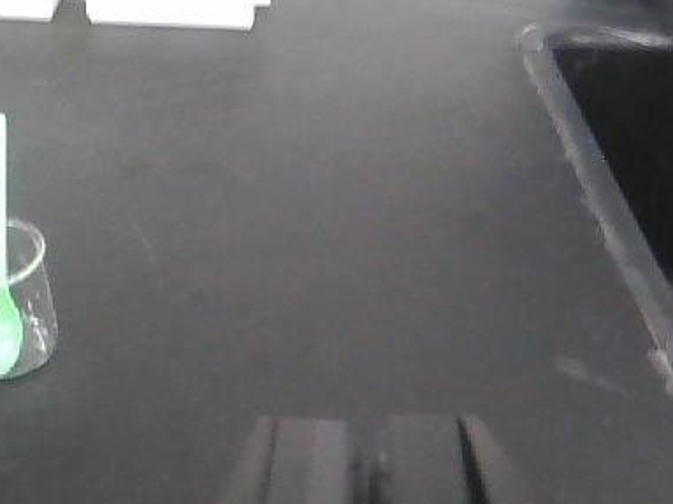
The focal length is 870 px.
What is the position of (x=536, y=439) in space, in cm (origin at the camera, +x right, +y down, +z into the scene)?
(9.2, 8.7, 39.7)

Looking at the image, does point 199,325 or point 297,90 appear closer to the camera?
point 199,325

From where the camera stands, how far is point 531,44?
73.4cm

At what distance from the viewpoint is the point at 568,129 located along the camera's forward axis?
63.2 centimetres

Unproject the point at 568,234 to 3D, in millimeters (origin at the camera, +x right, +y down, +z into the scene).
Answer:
(140, -10, 519)

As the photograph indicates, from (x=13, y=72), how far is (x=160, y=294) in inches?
10.23

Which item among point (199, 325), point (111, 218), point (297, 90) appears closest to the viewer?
point (199, 325)

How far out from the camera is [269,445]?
0.109 metres

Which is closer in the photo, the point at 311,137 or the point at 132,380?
the point at 132,380

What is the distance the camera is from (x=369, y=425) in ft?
1.294

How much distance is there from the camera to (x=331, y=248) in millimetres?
491

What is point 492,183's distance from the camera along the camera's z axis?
55.2 cm

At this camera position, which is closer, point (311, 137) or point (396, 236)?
point (396, 236)

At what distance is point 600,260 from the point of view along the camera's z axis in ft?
1.646

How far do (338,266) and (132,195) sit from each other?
13.2 cm

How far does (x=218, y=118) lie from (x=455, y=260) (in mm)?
198

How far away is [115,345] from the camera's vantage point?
426 mm

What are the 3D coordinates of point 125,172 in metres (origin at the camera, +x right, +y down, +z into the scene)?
(-0.128, -0.048, 0.532)

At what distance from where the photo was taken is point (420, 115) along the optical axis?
605 millimetres

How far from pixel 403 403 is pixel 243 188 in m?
0.184

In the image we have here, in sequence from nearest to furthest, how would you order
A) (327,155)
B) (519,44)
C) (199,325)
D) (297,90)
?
(199,325), (327,155), (297,90), (519,44)

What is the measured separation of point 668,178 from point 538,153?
31.6cm

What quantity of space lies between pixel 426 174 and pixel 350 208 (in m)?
0.063
